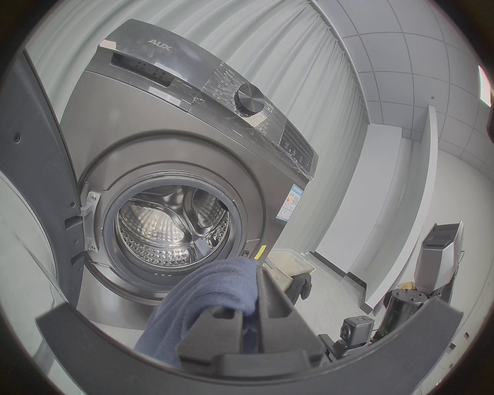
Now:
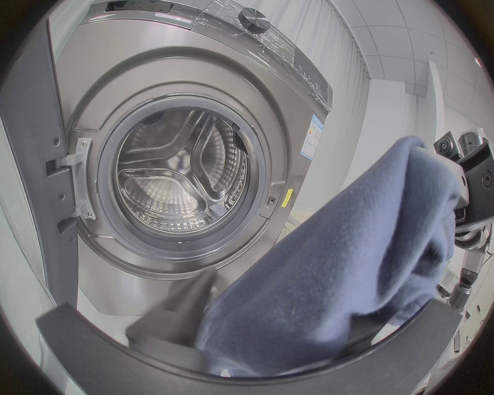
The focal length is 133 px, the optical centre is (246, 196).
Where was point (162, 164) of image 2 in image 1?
[157, 198]
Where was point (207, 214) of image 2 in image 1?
[191, 246]
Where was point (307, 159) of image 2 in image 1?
[282, 221]
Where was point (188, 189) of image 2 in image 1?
[177, 223]
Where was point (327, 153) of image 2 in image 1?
[316, 195]
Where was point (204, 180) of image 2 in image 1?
[193, 216]
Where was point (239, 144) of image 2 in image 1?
[222, 206]
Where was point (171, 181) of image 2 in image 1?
[163, 214]
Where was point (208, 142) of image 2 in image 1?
hidden
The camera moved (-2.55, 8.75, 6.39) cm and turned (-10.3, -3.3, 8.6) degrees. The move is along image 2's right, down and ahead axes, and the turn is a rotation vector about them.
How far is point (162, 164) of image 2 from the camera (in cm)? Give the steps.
Match in image 1: (157, 198)
Lens distortion: too large to triangulate
Depth ≈ 42.3 cm
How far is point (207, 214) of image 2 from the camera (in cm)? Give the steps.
Match in image 1: (191, 246)
Lens distortion: too large to triangulate
Depth ≈ 57.5 cm
